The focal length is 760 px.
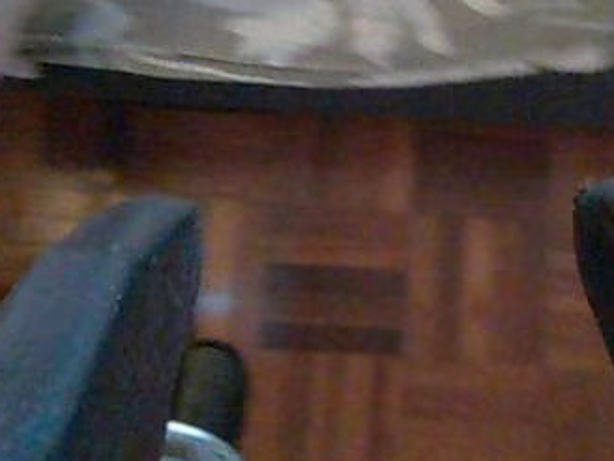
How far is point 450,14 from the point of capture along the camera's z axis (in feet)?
1.16

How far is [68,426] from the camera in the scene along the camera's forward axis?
61mm

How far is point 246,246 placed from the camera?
26.69 inches

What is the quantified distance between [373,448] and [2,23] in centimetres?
48.8

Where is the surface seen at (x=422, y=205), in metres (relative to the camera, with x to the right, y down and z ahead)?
(0.105, -0.023, 0.676)

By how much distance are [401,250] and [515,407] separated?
6.93 inches

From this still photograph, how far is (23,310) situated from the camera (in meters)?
0.07

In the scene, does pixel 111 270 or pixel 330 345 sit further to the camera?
pixel 330 345

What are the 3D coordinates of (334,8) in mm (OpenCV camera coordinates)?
(14, -111, 366)

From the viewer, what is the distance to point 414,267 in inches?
26.66

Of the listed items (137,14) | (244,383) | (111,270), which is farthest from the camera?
(244,383)

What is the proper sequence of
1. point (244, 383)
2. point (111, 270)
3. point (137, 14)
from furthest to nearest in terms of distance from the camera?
point (244, 383), point (137, 14), point (111, 270)

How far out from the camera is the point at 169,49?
42.1 cm

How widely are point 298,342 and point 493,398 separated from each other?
183 millimetres

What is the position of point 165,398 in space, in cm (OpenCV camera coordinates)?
(-1.6, 2.0, 9.1)

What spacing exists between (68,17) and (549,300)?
480mm

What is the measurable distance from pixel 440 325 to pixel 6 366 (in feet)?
2.08

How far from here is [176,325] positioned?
94mm

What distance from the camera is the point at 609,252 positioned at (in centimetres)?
9.0

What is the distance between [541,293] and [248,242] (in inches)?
10.69

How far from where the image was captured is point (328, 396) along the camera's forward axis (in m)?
0.68

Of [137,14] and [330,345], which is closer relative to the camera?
[137,14]

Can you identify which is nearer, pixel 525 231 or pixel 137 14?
pixel 137 14
